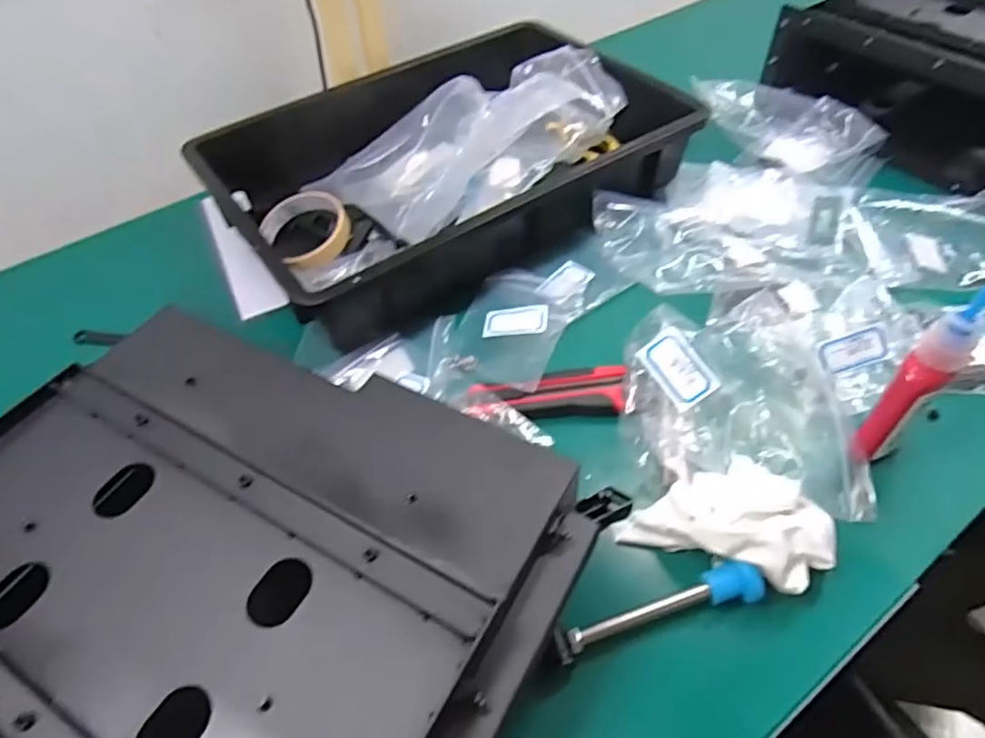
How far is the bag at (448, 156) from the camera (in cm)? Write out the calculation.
Opposite edges: (364, 212), (601, 64)
True span across the view: about 27.6 cm
Apparent span = sqrt((601 - 364)^2 + (212 - 64)^2) = 279 px
Focal length: about 610 px
Distance = focal length * true span / apparent span = 610 * 27.6 / 279 = 60.3 cm
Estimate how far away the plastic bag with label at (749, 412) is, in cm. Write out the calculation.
Opposite edges: (621, 416), (848, 416)
True span across the view: about 16.1 cm
Apparent span = 848 - 621 = 227 px
Distance = focal length * true span / apparent span = 610 * 16.1 / 227 = 43.3 cm
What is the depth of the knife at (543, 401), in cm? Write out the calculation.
Opposite edges: (469, 393), (624, 389)
True span across the view: about 11.9 cm
Apparent span = sqrt((624 - 469)^2 + (393 - 389)^2) = 155 px
Distance = focal length * true span / apparent span = 610 * 11.9 / 155 = 46.8 cm
